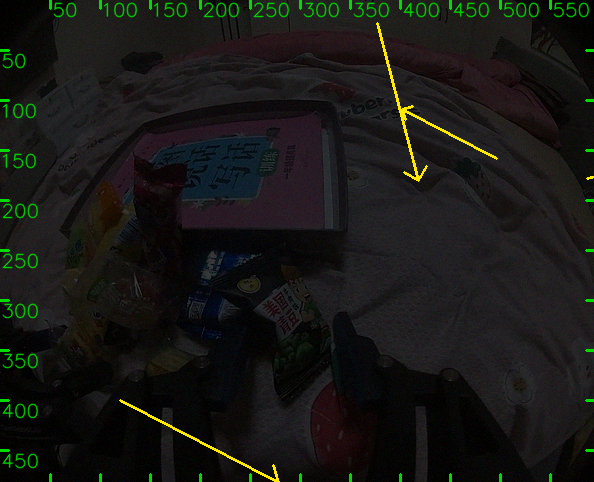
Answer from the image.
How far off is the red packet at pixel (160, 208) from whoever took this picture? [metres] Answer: Approximately 0.096 m
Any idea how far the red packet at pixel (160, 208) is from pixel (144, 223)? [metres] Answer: Approximately 0.014 m
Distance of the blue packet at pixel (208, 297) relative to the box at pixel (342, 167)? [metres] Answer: Approximately 0.142 m
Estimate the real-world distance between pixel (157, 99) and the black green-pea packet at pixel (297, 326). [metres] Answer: Approximately 0.538 m
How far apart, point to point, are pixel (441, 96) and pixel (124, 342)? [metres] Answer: Approximately 0.595 m
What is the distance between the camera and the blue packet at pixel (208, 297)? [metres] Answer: Approximately 0.128 m
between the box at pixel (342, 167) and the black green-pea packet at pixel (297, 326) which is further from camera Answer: The box
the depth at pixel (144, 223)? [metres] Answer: Approximately 0.099 m
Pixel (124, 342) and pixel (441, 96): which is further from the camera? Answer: Pixel (441, 96)
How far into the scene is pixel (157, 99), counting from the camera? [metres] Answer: Approximately 0.337 m
